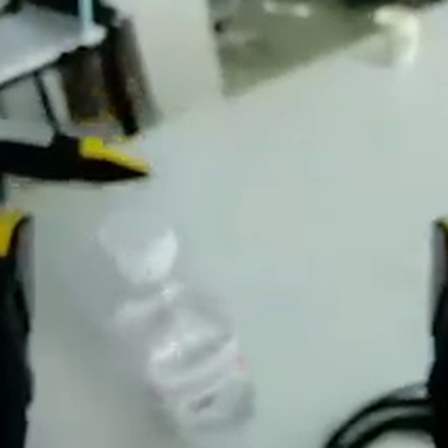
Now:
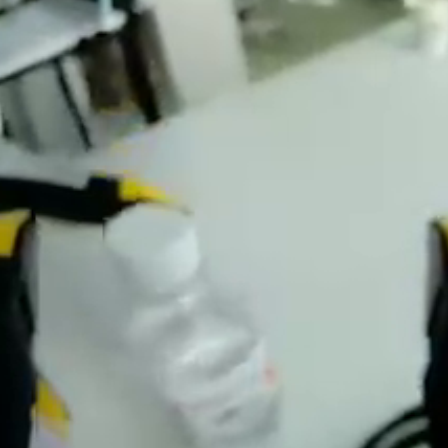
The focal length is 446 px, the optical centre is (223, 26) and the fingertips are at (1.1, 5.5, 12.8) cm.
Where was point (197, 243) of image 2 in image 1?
[177, 242]
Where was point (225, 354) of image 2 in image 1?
[202, 345]
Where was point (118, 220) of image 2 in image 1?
[105, 220]
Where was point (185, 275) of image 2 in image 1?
[167, 268]
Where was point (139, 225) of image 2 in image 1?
[124, 223]
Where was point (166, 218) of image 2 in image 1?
[149, 219]
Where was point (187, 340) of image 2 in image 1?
[168, 331]
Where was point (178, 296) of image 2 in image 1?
[161, 288]
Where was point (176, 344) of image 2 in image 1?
[159, 334]
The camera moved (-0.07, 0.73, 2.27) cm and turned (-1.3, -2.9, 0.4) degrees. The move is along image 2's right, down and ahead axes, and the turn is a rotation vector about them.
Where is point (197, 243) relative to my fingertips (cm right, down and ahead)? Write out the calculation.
In image 1: (177, 242)
Lens distortion: too large to triangulate
Depth by eye ≈ 15.1 cm
Right of the camera ≈ -1.0 cm
Down from the camera ≈ 8.0 cm
Offset = (right, down, depth) - fingertips = (-1.0, 8.0, 15.1) - (1.1, 5.5, 12.8) = (-2.1, 2.5, 2.3) cm
Between the fingers? no
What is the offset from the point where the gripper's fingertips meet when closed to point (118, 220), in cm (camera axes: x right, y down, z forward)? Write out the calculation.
In image 1: (105, 220)
Lens distortion: too large to triangulate
Depth by eye ≈ 14.4 cm
Right of the camera ≈ -3.7 cm
Down from the camera ≈ 6.9 cm
Offset = (right, down, depth) - fingertips = (-3.7, 6.9, 14.4) - (1.1, 5.5, 12.8) = (-4.8, 1.4, 1.6) cm
Between the fingers? no
